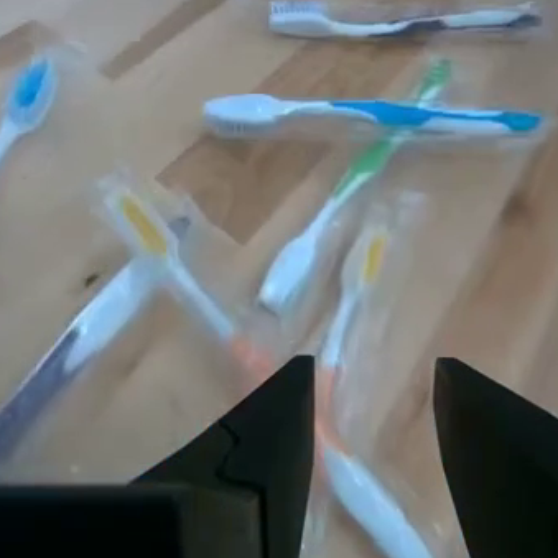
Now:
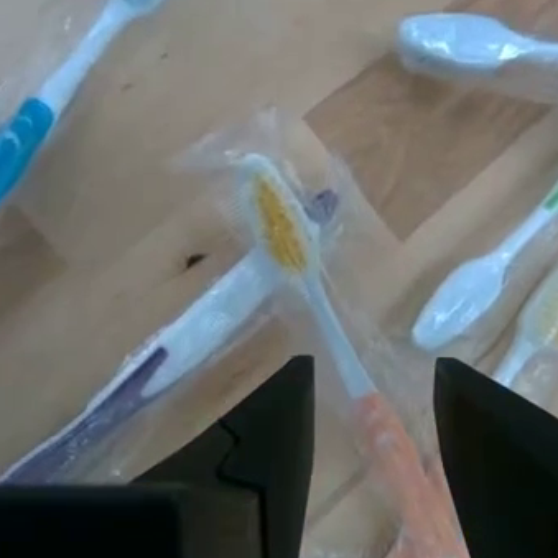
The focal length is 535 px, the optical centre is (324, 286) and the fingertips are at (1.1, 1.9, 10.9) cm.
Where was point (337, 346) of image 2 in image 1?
[207, 309]
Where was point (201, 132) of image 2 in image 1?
[82, 187]
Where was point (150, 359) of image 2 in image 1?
[65, 340]
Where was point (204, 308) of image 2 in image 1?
[103, 299]
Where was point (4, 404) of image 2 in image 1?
out of view
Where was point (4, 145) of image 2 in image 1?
out of view
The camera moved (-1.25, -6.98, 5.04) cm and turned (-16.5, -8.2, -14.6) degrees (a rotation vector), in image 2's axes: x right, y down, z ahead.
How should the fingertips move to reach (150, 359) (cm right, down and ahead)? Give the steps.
Match in image 1: (65, 340)
Lens distortion: small
Without the rotation = (65, 340) rotated by (16.5, 8.2, 14.6) degrees = (162, 131)
Shift in y = 131 - 359 = -228 px
Pixels from centre = 131 - 286 = -155 px
Depth = (focal length * move down - pixels from centre * move ahead) / shift = (535 * (-6.98) - (-155) * 5.04) / (-228) = (-3734.3 - (-781.2)) / (-228) = -2953.1 / (-228) = 13.0 cm
Right of the camera = (x - centre x) * depth / focal length = (150 - 324) * 13.0 / 535 = -4.2 cm
Down from the camera = (y - centre y) * depth / focal length = (359 - 286) * 13.0 / 535 = 1.8 cm
Offset = (right, down, depth) - fingertips = (-4.2, 1.8, 13.0) - (1.1, 1.9, 10.9) = (-5.3, -0.1, 2.1) cm
Is that point where the fingertips would close? no
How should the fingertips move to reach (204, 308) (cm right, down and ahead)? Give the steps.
Match in image 1: (103, 299)
Lens distortion: small
Without the rotation = (103, 299) rotated by (16.5, 8.2, 14.6) degrees = (203, 98)
Shift in y = 98 - 308 = -210 px
Pixels from centre = 98 - 286 = -188 px
Depth = (focal length * move down - pixels from centre * move ahead) / shift = (535 * (-6.98) - (-188) * 5.04) / (-210) = (-3734.3 - (-947.52)) / (-210) = -2786.78 / (-210) = 13.3 cm
Right of the camera = (x - centre x) * depth / focal length = (204 - 324) * 13.3 / 535 = -3.0 cm
Down from the camera = (y - centre y) * depth / focal length = (308 - 286) * 13.3 / 535 = 0.5 cm
Offset = (right, down, depth) - fingertips = (-3.0, 0.5, 13.3) - (1.1, 1.9, 10.9) = (-4.1, -1.4, 2.4) cm
Is that point where the fingertips would close? no
